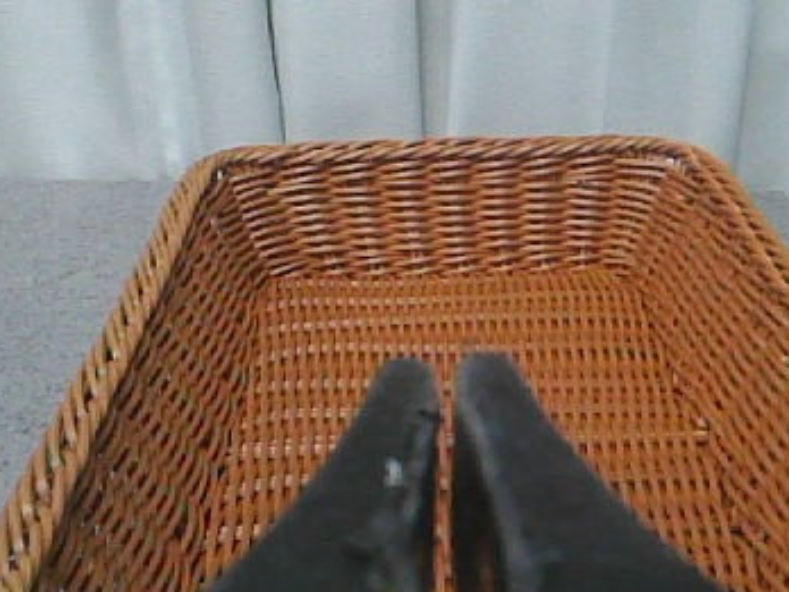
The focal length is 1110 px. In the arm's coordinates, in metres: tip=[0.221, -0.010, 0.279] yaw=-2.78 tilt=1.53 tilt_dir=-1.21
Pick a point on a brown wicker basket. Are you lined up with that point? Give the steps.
Brown wicker basket: at (613, 261)
Spot straight below the gripper: below the image
Error right in the image: about 0.094 m
Error up in the image: about 0.370 m
Image right, in the arm's axes = (cos(yaw), sin(yaw)) = (cos(-2.78), sin(-2.78)) = (-0.935, -0.354)
Image up, in the arm's axes = (-sin(yaw), cos(yaw)) = (0.354, -0.935)
Move = error right * image right + error up * image up = 0.094 * (-0.935, -0.354) + 0.370 * (0.354, -0.935) = (0.043, -0.379) m
Goal = tip + move = (0.221, -0.010) + (0.043, -0.379) = (0.264, -0.389) m
Length of the move = sqrt(0.043^2 + (-0.379)^2) = 0.381 m
Lined up (within 0.02 m)? 0.381 >= 0.02, so no
